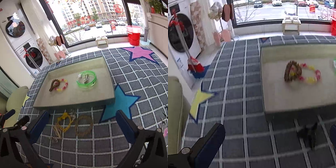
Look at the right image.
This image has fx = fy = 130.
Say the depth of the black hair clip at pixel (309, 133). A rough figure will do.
17 centimeters

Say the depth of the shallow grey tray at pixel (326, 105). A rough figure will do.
17 centimeters

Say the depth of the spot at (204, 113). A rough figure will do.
24 centimeters

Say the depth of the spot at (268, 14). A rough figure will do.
183 centimeters

